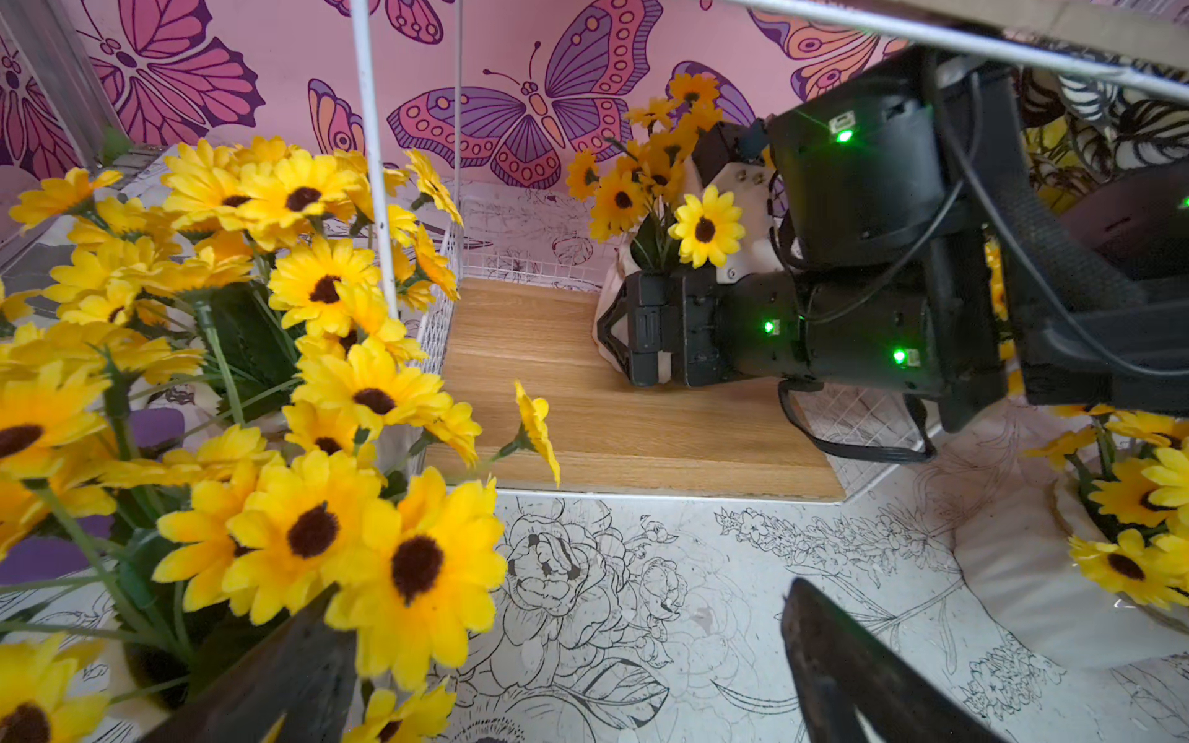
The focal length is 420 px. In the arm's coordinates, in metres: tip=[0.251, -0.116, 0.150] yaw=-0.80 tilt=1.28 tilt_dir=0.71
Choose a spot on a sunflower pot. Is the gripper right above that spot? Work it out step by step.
Sunflower pot: at (1054, 617)
Where the gripper would land: (514, 713)
Gap right in the picture ≈ 0.299 m
Gap up in the picture ≈ 0.043 m
Picture right, in the arm's axes = (cos(yaw), sin(yaw)) = (cos(-0.80), sin(-0.80)) = (0.697, -0.717)
Picture up, in the arm's axes = (-sin(yaw), cos(yaw)) = (0.717, 0.697)
Move = gap right × picture right + gap up × picture up = 0.299 × (0.697, -0.717) + 0.043 × (0.717, 0.697) = (0.239, -0.184) m
New position = tip + move = (0.251, -0.116) + (0.239, -0.184) = (0.490, -0.300) m
Length of the move = √(0.239² + (-0.184)²) = 0.302 m
Lined up (within 0.02 m)? 0.302 ≥ 0.02, so no
